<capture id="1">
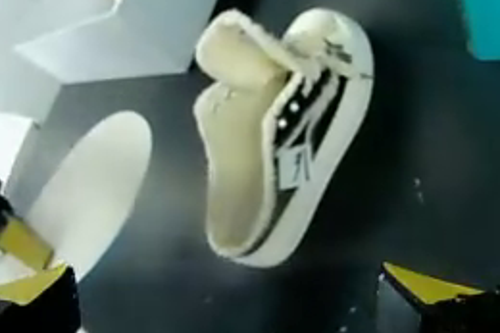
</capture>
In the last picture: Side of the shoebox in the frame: left.
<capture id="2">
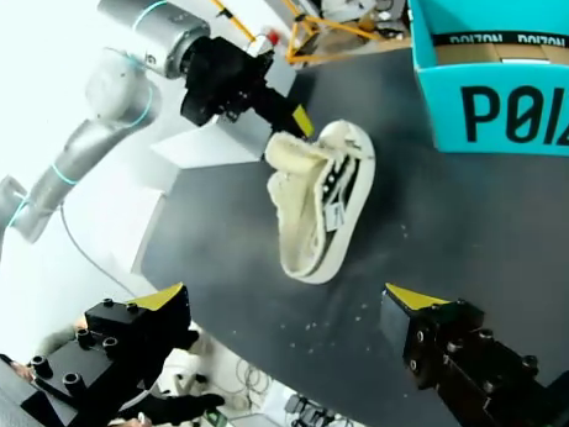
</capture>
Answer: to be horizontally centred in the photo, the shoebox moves left.
